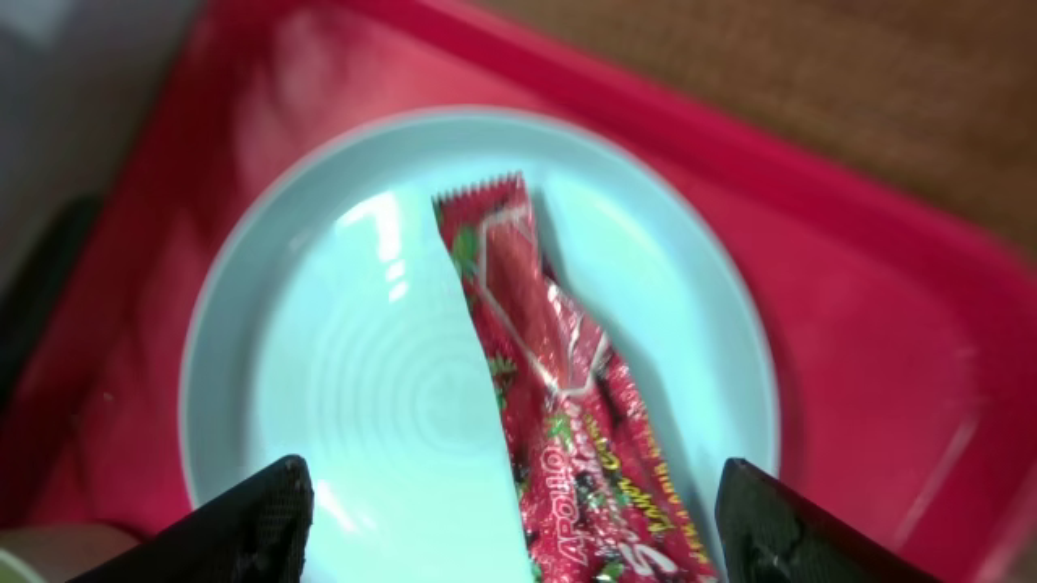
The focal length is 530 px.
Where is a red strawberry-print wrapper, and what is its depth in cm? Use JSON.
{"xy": [606, 523], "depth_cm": 15.0}
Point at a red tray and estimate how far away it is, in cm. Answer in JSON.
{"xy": [898, 300], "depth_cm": 15.0}
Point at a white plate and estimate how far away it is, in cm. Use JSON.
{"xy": [336, 374], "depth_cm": 18.2}
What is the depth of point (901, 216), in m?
0.140
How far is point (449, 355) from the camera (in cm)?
17.3
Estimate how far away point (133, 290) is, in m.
0.206
